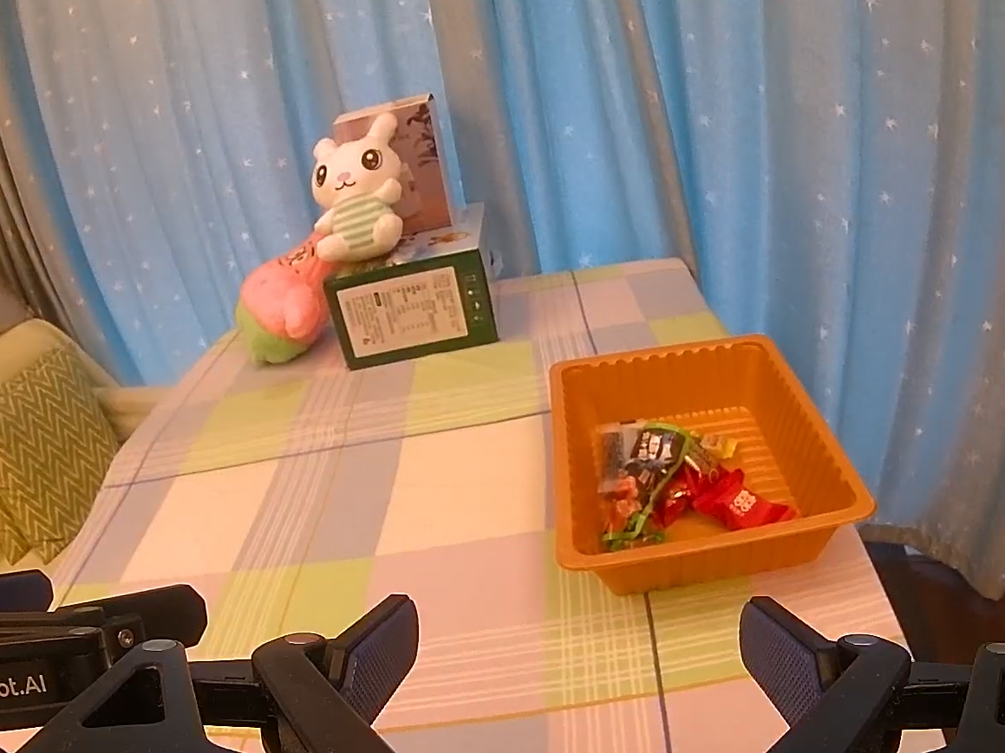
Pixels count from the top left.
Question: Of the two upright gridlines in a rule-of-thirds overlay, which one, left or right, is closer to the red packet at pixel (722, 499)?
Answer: right

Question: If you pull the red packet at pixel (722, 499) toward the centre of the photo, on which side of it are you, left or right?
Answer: left

